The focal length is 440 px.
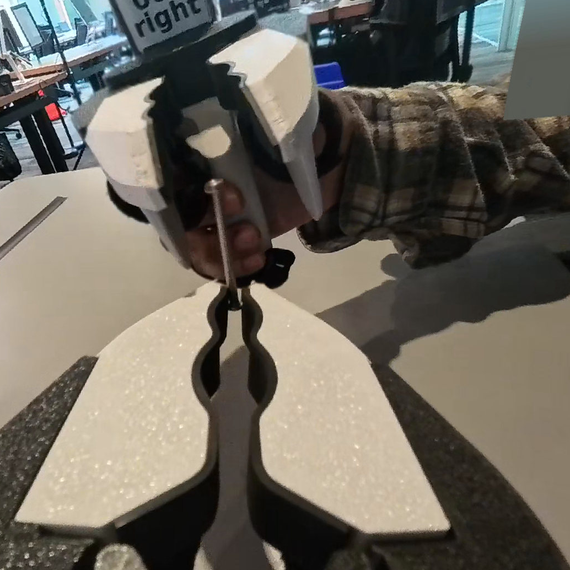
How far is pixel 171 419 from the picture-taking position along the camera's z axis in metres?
0.077

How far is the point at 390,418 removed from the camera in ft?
0.271

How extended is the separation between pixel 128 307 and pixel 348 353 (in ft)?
1.116

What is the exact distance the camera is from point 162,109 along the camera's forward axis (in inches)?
6.27

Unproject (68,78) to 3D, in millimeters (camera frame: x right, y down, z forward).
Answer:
(-1442, -1356, 2931)

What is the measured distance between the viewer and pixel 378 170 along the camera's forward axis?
27.3 cm

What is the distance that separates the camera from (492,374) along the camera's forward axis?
28.3 cm

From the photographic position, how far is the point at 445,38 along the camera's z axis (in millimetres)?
1855

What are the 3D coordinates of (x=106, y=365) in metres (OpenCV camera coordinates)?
(-0.038, 0.017, 0.088)

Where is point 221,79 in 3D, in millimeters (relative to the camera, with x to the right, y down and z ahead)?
(-23, -72, 163)

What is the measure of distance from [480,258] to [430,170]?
14.0 cm

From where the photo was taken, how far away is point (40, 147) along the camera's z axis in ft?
10.294

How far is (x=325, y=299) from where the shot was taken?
1.222ft

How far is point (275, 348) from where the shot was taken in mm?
99
